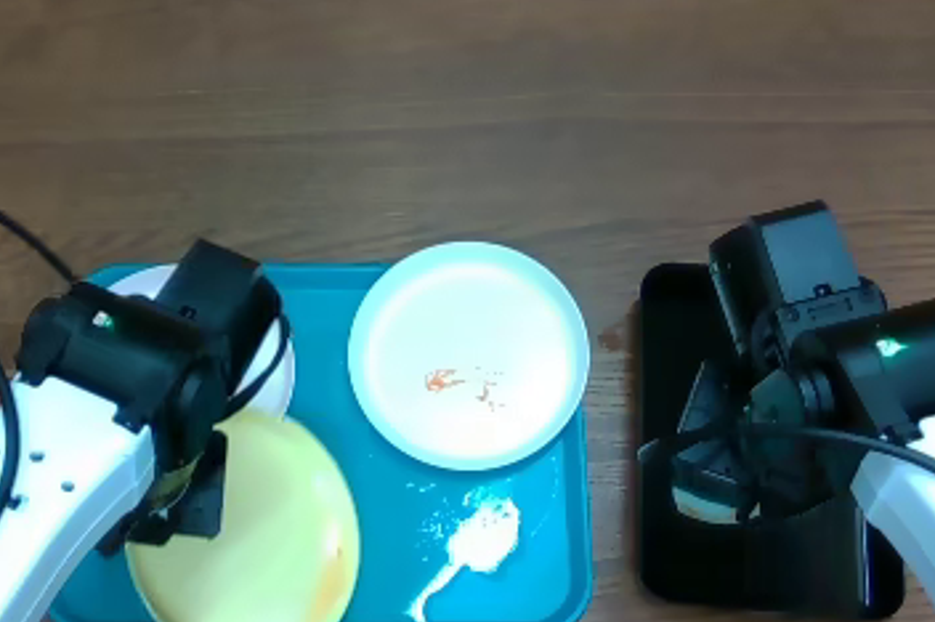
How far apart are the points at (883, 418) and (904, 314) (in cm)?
5.8
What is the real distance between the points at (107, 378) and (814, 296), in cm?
33.0
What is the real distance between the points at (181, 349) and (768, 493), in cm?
35.3
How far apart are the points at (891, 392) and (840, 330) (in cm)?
3.6
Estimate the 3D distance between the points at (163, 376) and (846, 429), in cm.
28.8
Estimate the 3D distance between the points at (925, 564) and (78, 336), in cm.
36.1
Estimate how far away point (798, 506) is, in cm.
67.2
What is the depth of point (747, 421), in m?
0.647
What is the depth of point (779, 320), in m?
0.569
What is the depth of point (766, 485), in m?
0.667
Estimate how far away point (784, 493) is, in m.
0.672
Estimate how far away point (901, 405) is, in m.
0.489
